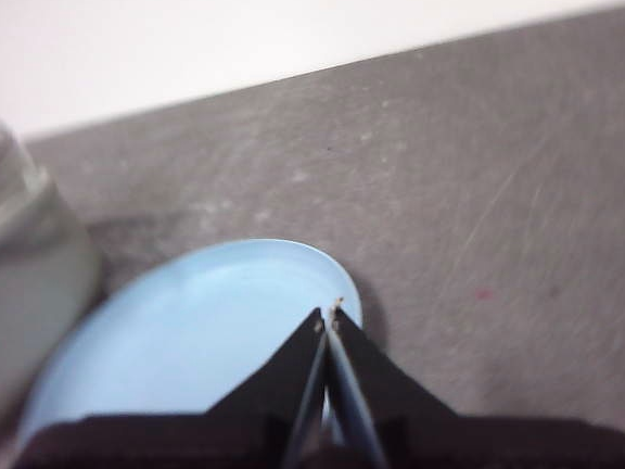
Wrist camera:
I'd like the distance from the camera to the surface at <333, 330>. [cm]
11.3 cm.
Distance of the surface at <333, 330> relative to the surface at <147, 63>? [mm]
796 mm.
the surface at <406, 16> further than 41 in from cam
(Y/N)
N.
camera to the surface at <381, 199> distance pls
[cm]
40.1 cm.
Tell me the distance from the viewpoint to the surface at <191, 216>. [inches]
18.8 in.
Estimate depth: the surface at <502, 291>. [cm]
28.3 cm.
